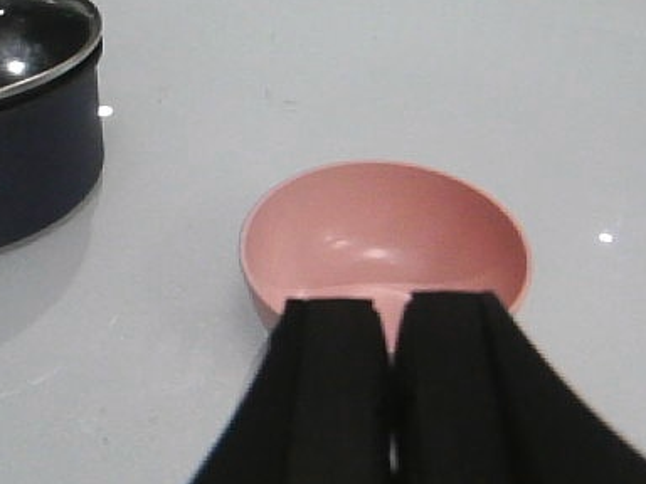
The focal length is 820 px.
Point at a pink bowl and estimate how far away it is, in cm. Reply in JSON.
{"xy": [370, 231], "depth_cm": 45.3}
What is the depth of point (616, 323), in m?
0.434
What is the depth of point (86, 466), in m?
0.341
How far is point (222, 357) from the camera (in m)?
0.396
